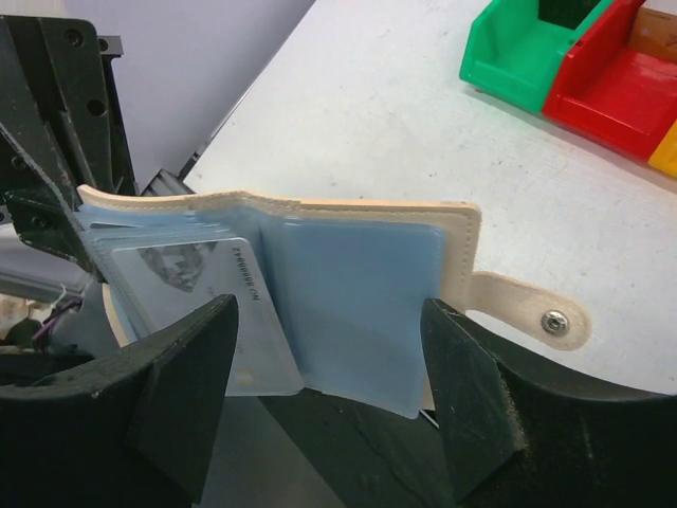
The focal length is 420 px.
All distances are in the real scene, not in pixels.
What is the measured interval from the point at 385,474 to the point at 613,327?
0.907 feet

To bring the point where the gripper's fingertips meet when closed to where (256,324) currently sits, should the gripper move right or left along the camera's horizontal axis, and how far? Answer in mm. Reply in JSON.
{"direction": "left", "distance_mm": 28}

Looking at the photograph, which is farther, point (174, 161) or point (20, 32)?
point (174, 161)

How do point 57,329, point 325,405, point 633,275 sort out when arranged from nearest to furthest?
point 633,275 → point 325,405 → point 57,329

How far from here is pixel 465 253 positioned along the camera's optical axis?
0.445ft

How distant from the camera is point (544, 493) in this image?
6.9cm

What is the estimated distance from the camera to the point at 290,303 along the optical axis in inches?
6.20

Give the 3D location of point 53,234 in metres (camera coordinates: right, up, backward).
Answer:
(-0.142, 0.009, -0.207)

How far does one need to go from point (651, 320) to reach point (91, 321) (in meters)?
0.82

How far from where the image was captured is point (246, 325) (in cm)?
16.4

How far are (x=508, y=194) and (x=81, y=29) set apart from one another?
0.44 meters

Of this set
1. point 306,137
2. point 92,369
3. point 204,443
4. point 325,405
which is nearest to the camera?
point 92,369

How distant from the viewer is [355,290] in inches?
5.99

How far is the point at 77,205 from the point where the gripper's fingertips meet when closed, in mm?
113

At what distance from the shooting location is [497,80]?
0.50 metres

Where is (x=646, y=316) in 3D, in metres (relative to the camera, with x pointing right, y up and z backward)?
(0.295, -0.061, -0.391)

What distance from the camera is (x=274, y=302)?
0.16m

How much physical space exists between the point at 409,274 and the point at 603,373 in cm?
35.6

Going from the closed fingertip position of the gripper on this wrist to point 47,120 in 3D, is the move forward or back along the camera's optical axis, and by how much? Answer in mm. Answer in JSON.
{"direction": "forward", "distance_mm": 32}

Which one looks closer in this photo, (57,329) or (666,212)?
(666,212)

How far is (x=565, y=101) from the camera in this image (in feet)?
1.46

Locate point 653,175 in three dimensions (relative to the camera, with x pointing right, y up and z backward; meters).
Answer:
(0.329, 0.080, -0.428)

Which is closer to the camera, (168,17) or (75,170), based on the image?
(75,170)

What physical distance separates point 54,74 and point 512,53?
54.0cm

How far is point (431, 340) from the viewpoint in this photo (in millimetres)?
135

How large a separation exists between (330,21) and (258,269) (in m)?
0.71

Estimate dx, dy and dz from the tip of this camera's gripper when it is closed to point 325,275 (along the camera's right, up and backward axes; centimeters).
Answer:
(-0.1, 1.0, 0.0)
